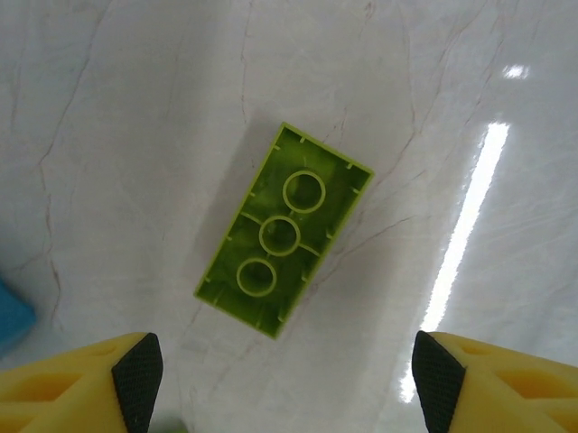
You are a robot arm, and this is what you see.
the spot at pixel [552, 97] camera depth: 12 centimeters
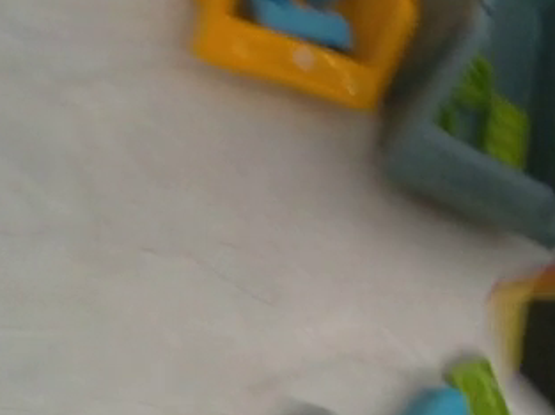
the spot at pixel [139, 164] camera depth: 40 centimeters
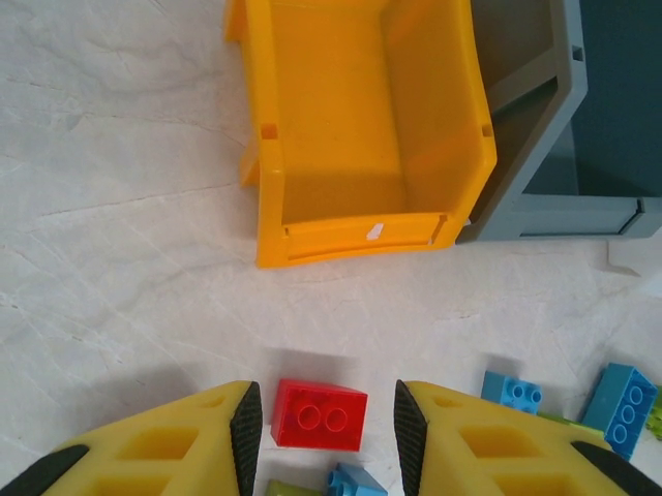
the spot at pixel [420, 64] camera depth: 24 centimeters
